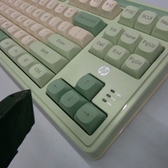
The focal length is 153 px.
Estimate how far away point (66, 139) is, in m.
0.129
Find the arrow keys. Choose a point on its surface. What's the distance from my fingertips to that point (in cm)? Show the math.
Where the fingertips would meet: pixel (104, 92), depth ≈ 11.2 cm
Arrow keys: pixel (75, 97), depth ≈ 11.8 cm
Ahead = object depth − fingertip depth = 11.8 − 11.2 = 0.6 cm
Right of the fingertips ≈ -2.2 cm
Down from the fingertips ≈ 0.4 cm
Straight-line distance = √(ahead² + right² + down²) = √(0.6² + (-2.2)² + 0.4²) = 2.3 cm
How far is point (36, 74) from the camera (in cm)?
14.0
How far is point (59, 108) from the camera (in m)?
0.123
